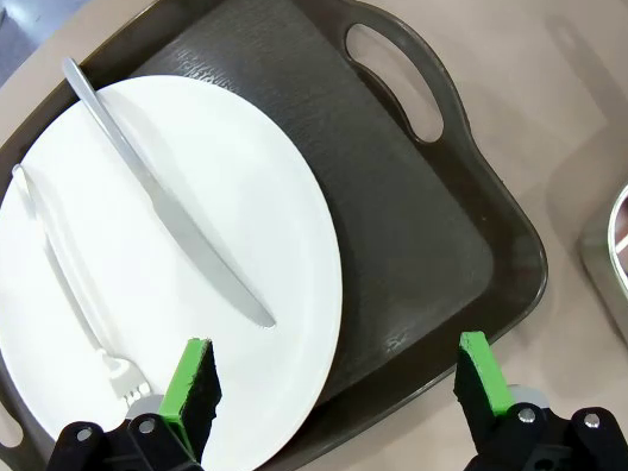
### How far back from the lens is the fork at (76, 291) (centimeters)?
24.7 centimeters

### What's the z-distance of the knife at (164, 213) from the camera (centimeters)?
24.0 centimeters

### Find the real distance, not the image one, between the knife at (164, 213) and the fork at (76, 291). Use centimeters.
8.3 centimeters

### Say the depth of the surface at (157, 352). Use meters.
0.240 meters

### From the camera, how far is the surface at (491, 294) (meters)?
0.220 meters

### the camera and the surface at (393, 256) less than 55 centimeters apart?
yes

